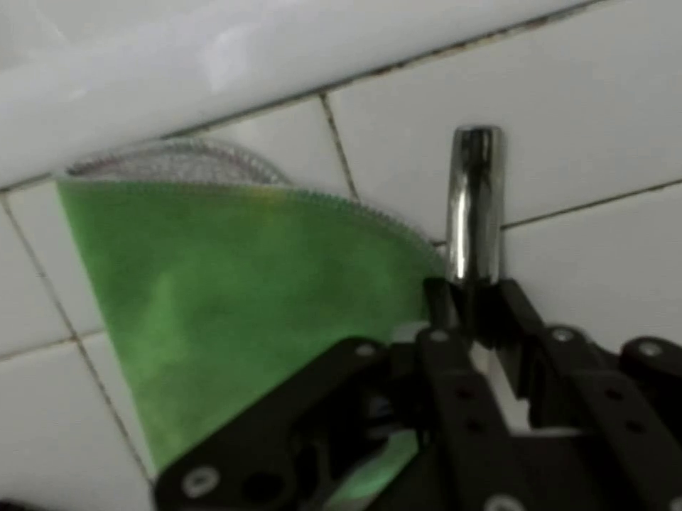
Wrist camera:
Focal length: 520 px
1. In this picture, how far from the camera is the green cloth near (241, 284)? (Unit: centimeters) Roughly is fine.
16 cm
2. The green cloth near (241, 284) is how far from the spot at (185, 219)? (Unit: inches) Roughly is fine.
1 in
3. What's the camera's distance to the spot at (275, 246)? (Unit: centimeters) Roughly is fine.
16 cm
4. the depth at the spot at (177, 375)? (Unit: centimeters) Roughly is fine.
17 cm
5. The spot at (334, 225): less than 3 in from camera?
no
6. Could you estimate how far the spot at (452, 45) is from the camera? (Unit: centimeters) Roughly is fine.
15 cm
